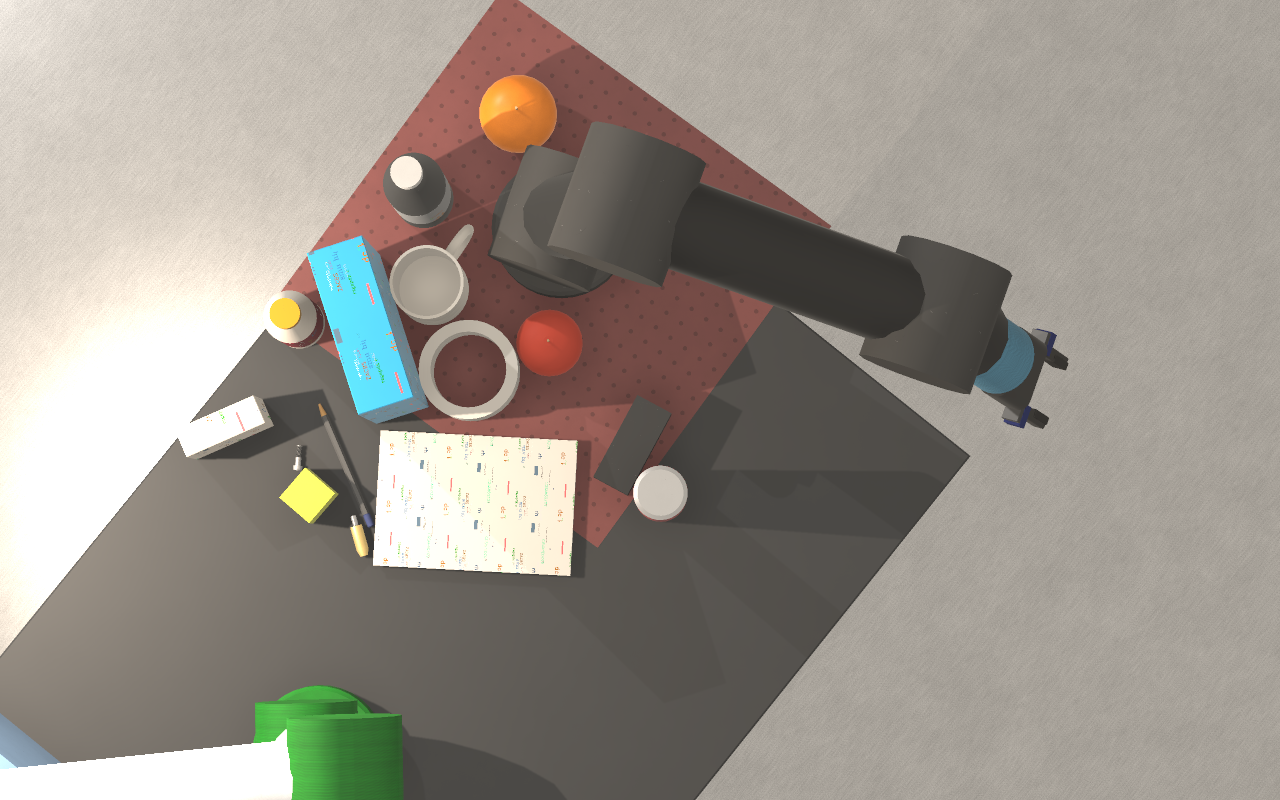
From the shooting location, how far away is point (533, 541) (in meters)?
3.318

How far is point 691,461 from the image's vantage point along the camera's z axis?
3332 mm

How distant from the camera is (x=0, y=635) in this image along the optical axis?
4.251 metres

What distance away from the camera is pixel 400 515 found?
332.1 cm

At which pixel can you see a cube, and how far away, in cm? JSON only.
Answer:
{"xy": [309, 495], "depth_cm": 329.4}

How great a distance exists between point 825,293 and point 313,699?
708 millimetres

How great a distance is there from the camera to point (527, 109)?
3279 mm

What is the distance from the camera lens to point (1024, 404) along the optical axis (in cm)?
312.7

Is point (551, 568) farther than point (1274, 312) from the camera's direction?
No

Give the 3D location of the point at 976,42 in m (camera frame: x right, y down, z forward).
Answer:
(0.438, -0.465, 4.279)

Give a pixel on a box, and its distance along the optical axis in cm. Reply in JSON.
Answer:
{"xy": [224, 427], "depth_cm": 326.5}

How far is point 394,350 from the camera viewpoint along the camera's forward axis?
3140 mm

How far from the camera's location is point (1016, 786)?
423.0cm

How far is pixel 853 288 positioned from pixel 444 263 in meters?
0.581

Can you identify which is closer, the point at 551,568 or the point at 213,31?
the point at 551,568

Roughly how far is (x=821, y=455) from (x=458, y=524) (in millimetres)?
374

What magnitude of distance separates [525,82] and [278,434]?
43.6 centimetres

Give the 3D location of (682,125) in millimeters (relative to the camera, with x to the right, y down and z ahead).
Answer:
(43, -280, 3349)

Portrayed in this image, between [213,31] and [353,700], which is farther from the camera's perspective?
[213,31]
